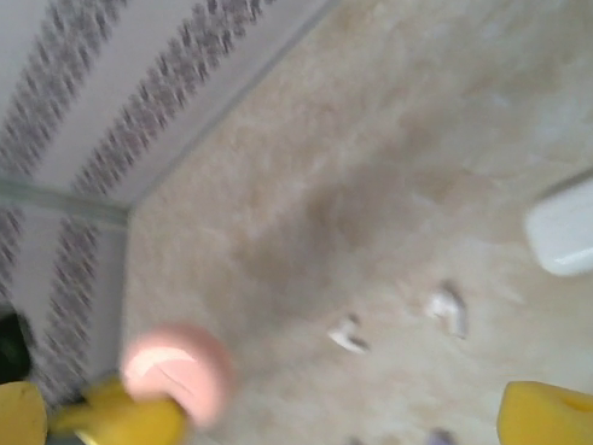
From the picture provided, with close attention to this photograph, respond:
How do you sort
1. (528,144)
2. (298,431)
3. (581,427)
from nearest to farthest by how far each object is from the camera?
(581,427), (528,144), (298,431)

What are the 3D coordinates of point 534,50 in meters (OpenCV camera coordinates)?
(0.154, -0.112, 0.315)

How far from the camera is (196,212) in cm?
64.8

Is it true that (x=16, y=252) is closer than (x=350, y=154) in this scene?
No

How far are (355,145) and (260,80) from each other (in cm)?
22.4

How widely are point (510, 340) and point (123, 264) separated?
757 mm

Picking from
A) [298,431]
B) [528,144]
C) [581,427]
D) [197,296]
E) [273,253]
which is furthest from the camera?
[197,296]

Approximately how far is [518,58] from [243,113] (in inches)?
13.97

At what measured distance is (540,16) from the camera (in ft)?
1.041

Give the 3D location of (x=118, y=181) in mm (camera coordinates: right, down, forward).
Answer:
(-317, -73, 832)

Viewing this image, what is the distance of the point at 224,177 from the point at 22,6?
0.967 feet

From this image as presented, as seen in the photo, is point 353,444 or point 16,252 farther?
point 16,252

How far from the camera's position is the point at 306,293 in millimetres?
435

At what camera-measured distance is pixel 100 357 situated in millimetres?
793

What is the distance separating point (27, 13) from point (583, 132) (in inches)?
21.71

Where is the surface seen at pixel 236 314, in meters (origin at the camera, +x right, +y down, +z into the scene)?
(-0.067, 0.101, 0.518)

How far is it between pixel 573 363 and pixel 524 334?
2.9 centimetres

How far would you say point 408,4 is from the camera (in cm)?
41.5

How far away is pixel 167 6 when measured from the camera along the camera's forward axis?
0.524 meters

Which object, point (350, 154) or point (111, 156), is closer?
point (350, 154)

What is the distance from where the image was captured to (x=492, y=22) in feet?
1.130

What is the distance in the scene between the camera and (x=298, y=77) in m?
0.524

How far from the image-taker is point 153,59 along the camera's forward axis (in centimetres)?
59.1
